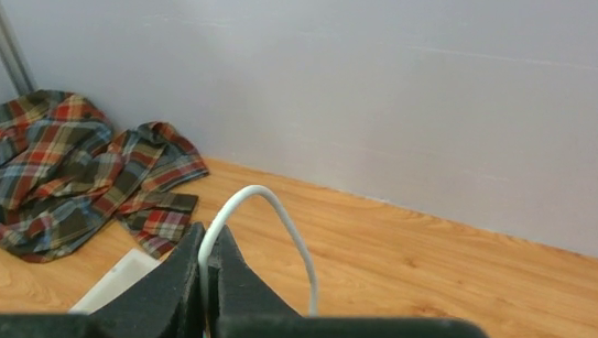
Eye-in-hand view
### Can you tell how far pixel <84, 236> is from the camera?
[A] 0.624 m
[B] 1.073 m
A

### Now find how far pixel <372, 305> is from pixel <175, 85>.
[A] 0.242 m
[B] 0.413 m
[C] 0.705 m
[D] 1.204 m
B

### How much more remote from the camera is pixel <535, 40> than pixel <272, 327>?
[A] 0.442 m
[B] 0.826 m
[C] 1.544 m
A

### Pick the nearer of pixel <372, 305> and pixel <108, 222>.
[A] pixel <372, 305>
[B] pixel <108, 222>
A

